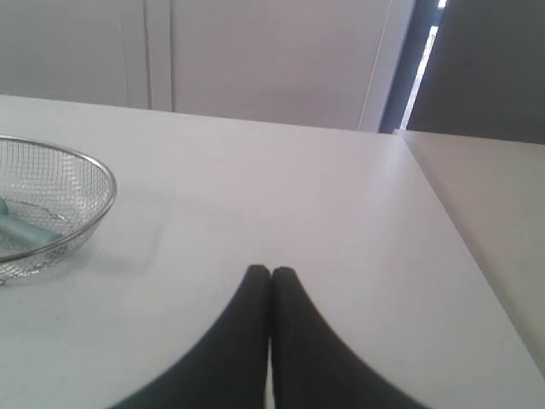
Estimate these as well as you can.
- sensor-to-peeler handle at pixel <25, 231> distance: 43 cm
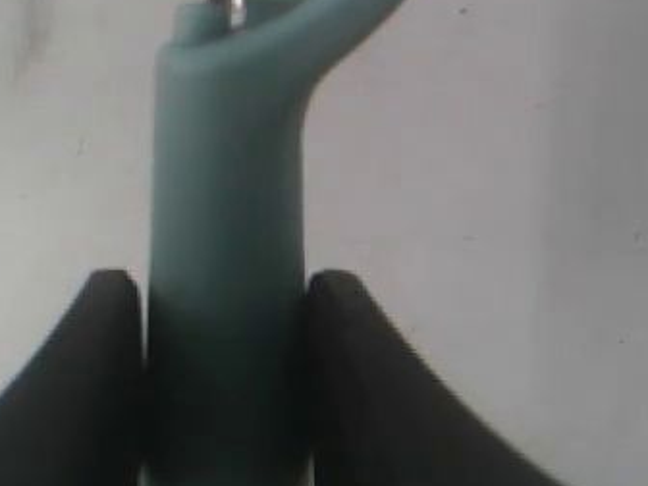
- sensor-to-peeler at pixel <228, 274> distance: 11 cm
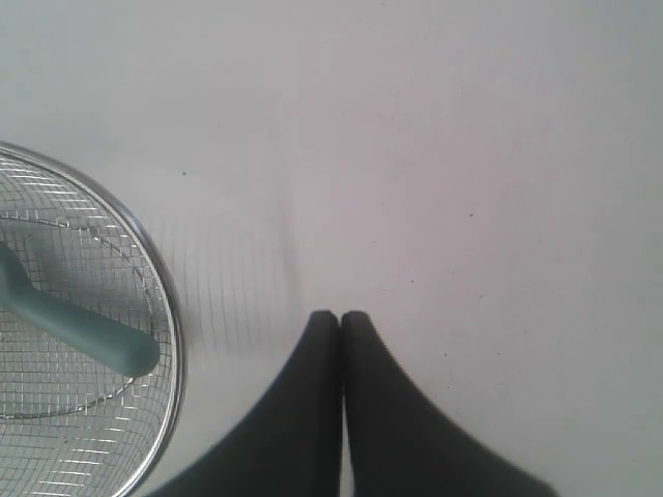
- sensor-to-peeler handle at pixel <88, 331> distance: 27 cm
